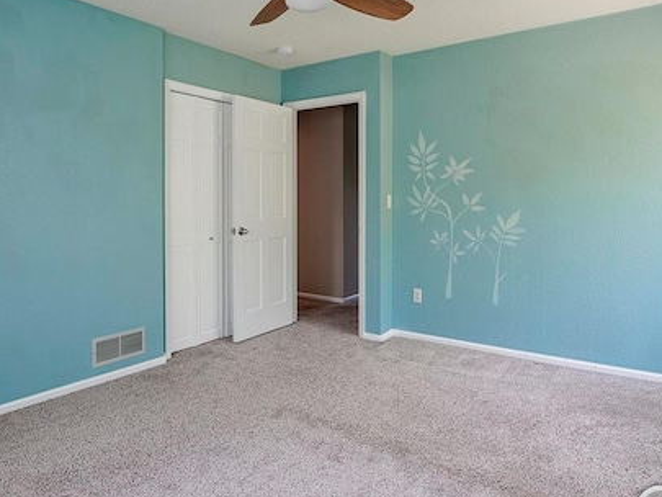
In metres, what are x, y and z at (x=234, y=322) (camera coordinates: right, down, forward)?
(-0.78, 0.59, 4.03)

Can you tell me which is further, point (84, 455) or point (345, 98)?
point (345, 98)

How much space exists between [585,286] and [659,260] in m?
0.45

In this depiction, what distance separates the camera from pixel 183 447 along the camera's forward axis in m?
2.36

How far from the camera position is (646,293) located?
3.24 m

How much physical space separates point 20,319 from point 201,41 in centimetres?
229

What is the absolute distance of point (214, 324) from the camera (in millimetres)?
4155

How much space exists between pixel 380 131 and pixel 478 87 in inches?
31.5

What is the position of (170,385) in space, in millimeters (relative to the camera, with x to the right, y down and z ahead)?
(-1002, 842, 3129)

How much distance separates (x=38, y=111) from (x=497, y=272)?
3.19 m

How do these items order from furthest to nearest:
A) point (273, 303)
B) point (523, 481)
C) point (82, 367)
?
point (273, 303)
point (82, 367)
point (523, 481)

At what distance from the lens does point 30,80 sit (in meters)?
2.66

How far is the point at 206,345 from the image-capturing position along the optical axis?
3.95m

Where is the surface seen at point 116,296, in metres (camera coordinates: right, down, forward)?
(-1.39, 0.31, 3.22)

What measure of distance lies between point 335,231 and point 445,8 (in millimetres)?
3074

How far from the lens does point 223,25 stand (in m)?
3.29

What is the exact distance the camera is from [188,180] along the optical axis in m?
3.82

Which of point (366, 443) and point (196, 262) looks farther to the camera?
point (196, 262)

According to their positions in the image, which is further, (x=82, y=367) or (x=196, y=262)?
(x=196, y=262)

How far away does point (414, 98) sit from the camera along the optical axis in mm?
4014

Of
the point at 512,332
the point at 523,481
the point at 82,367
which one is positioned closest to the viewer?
the point at 523,481

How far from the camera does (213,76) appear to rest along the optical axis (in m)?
3.83

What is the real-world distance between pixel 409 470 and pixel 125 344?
6.68 ft
